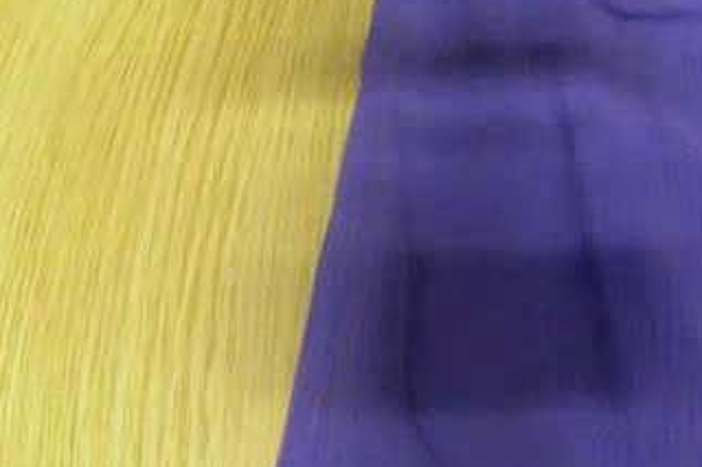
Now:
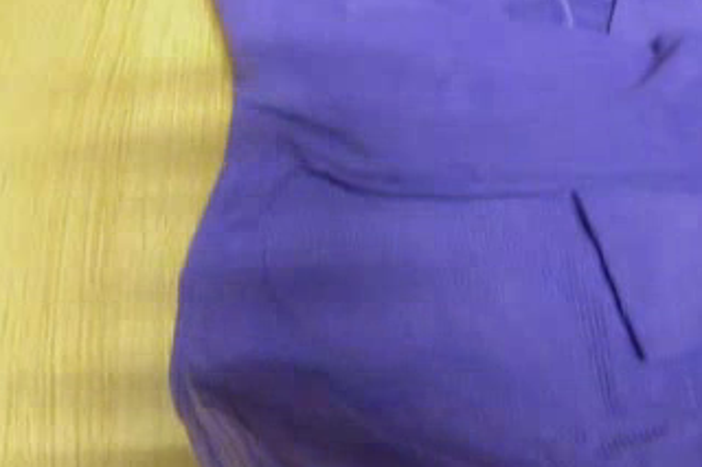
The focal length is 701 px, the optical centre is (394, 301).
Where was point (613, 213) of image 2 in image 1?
out of view
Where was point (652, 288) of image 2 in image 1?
out of view
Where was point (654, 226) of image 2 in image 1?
out of view
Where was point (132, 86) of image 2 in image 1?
out of view
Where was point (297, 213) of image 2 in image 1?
out of view
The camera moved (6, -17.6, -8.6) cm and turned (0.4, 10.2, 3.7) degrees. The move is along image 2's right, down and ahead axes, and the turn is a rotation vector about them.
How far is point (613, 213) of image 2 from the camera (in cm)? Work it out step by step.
Same point in image 1: out of view, so can't triangulate
Depth ≈ 35.0 cm
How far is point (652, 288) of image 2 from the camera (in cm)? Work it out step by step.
Same point in image 1: out of view, so can't triangulate
Depth ≈ 33.5 cm
